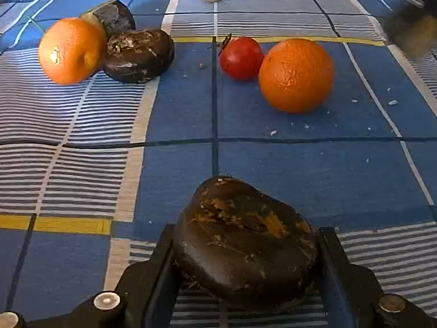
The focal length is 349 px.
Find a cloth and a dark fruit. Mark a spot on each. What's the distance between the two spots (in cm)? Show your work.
Cloth: at (364, 158), depth ~ 16.0 cm
Dark fruit: at (248, 249), depth ~ 9.3 cm
Difference in the image plane ~ 6.0 cm
Depth difference = 16.0 - 9.3 = 6.7 cm
Straight-line distance = sqrt(difference in the image plane**2 + depth difference**2) = sqrt(6.0**2 + 6.7**2) = 9.0 cm
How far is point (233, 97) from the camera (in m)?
0.191
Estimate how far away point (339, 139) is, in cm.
16.9
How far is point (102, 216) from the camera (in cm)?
12.8
